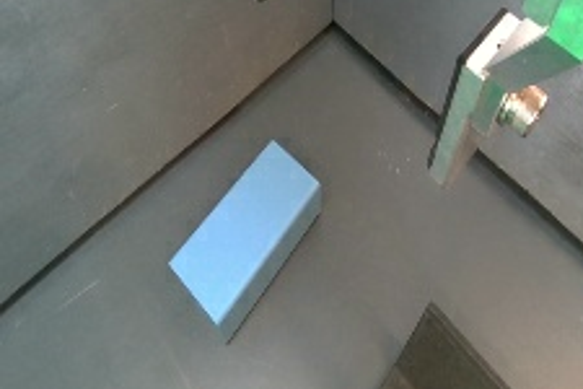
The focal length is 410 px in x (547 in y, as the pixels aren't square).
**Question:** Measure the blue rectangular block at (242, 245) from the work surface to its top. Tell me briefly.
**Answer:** It stands 1.2 inches high.

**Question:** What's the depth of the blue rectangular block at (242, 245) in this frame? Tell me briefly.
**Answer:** Approximately 10.7 inches.

